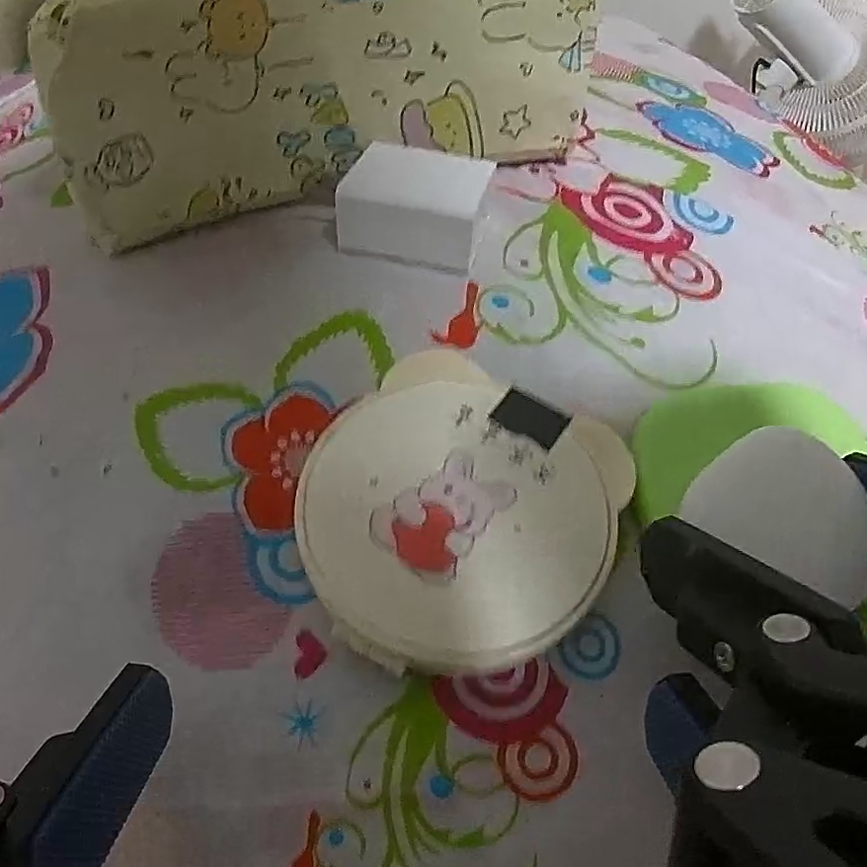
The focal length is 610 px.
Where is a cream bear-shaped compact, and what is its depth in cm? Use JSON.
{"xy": [456, 511], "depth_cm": 13.5}
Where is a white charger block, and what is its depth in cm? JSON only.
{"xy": [407, 203], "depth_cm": 17.1}
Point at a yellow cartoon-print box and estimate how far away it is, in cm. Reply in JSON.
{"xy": [214, 74], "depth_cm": 14.7}
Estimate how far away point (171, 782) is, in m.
0.113
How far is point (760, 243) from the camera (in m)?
0.209
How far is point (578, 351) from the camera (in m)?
0.172
